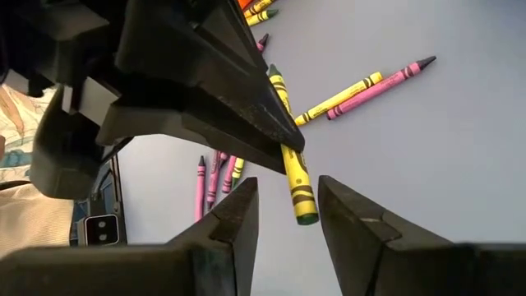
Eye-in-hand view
Prompt: What translation, sideways and vertical only, points the jaws at the yellow crayon located at 293,178?
Response: About 0.2 cm to the right and 0.8 cm up.

Prompt: In this picture, how far from the camera is the yellow crayon located at 293,178?
Response: The yellow crayon located at 293,178 sits about 10.5 cm away.

